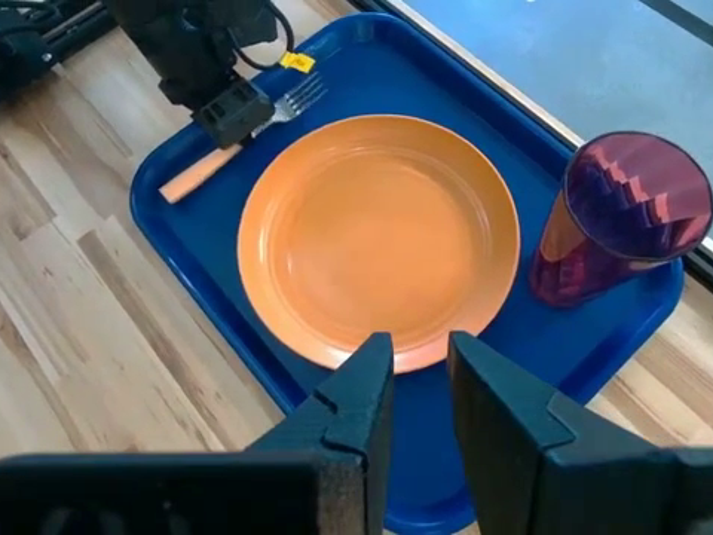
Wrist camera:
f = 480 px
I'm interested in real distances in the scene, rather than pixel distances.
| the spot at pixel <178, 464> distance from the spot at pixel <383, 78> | 55 centimeters |
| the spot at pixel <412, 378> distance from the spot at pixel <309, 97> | 32 centimeters |
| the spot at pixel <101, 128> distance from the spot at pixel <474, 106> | 41 centimeters |
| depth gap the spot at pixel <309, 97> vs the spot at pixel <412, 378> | 11 centimeters |
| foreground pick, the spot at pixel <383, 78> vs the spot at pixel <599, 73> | The spot at pixel <383, 78> |
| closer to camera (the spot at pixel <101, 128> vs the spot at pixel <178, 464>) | The spot at pixel <178, 464> |
